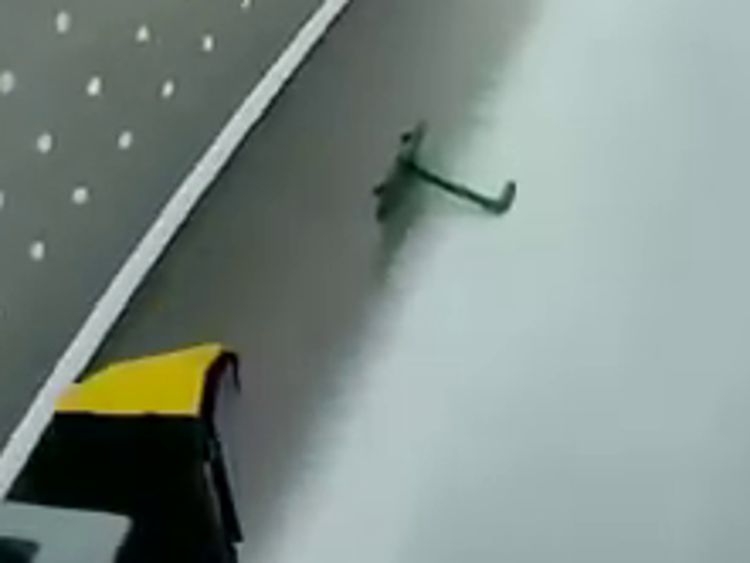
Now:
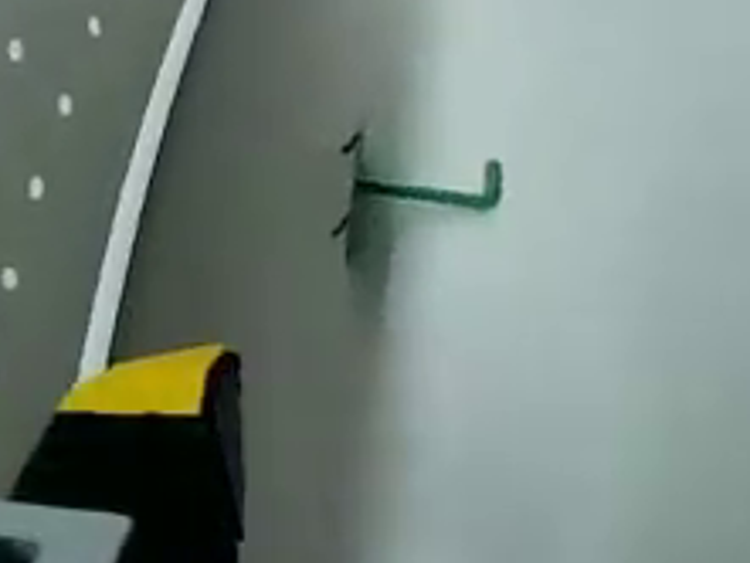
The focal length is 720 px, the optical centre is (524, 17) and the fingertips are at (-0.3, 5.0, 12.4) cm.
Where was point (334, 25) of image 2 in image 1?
[419, 66]
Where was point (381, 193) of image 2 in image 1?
[421, 176]
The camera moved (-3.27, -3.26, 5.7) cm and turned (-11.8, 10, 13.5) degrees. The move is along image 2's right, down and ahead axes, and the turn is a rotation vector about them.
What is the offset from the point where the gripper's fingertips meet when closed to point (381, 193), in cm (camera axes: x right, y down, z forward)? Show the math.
Same point in image 1: (421, 176)
Lens distortion: small
Corrected for the turn = (421, 176) rotated by (11.8, -10, -13.5) degrees = (317, 64)
Parallax in y = 64 - 193 = -129 px
Pixels from centre = 64 - 17 = 47 px
Depth = (focal length * move down - pixels from centre * move ahead) / parallax = (720 * (-3.26) - 47 * 5.7) / (-129) = (-2347.2 - 267.9) / (-129) = -2615.1 / (-129) = 20.3 cm
Right of the camera: about -4.2 cm
Down from the camera: about 5.1 cm
From the fingertips = (right, down, depth) - fingertips = (-4.2, 5.1, 20.3) - (-0.3, 5.0, 12.4) = (-3.9, 0.1, 7.9) cm
Would closing now pinch that exact spot? no
